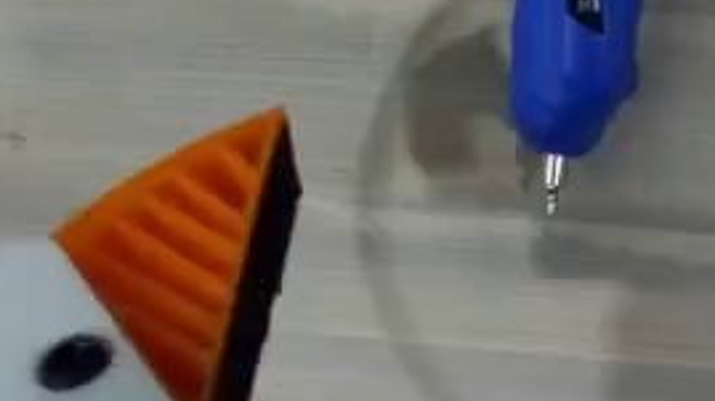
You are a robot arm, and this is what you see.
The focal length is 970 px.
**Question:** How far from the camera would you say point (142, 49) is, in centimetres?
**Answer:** 40.3 centimetres

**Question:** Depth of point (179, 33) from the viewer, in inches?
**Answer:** 15.7 inches

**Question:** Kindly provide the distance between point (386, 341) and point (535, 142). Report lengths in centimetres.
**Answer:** 11.5 centimetres

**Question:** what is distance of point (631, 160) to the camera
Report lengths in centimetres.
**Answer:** 37.9 centimetres

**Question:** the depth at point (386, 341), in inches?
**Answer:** 16.3 inches

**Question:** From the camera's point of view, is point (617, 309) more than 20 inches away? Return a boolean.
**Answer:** false

